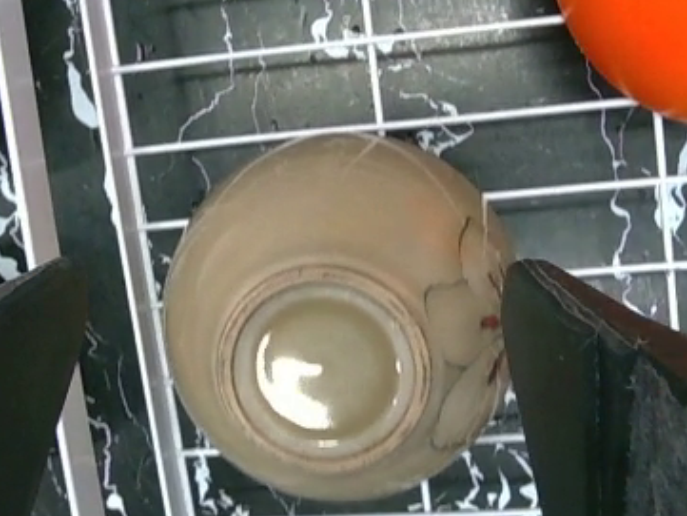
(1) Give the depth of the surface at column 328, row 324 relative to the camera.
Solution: about 0.184 metres
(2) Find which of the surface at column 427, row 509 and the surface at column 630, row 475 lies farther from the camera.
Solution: the surface at column 427, row 509
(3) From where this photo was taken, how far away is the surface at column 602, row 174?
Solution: about 0.272 metres
